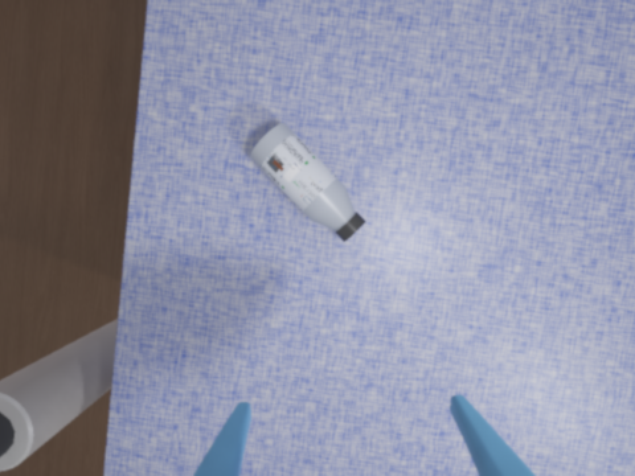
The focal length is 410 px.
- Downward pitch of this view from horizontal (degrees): 85 deg
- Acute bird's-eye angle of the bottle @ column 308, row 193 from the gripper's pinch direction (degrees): 48 deg
